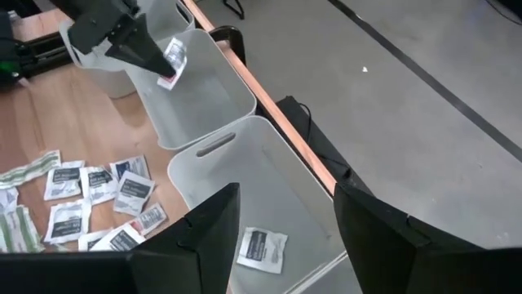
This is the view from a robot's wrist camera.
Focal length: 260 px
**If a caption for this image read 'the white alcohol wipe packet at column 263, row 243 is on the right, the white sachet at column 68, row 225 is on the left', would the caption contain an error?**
No

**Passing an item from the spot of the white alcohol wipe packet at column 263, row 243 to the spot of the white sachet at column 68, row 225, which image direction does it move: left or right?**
Left

